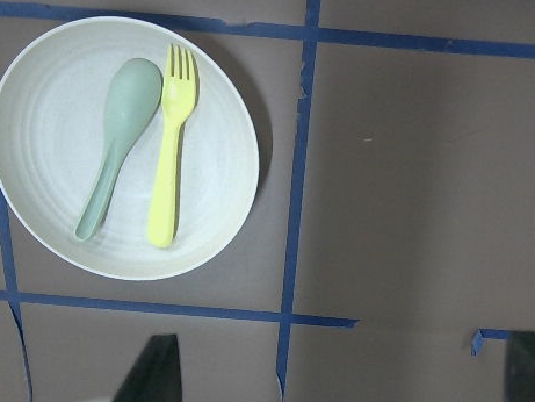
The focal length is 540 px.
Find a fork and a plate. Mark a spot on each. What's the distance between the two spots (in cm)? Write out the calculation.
Fork: at (167, 145), depth ~ 40.9 cm
Plate: at (49, 215), depth ~ 42.5 cm
Offset across the image ~ 11.0 cm
Depth offset = 42.5 - 40.9 = 1.6 cm
Straight-line distance = sqrt(offset across the image**2 + depth offset**2) = sqrt(11.0**2 + 1.6**2) = 11.1 cm
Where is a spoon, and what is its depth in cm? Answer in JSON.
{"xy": [113, 145], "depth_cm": 40.9}
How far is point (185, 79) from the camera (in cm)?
39.0
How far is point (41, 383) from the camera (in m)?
0.503
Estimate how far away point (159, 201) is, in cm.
42.4
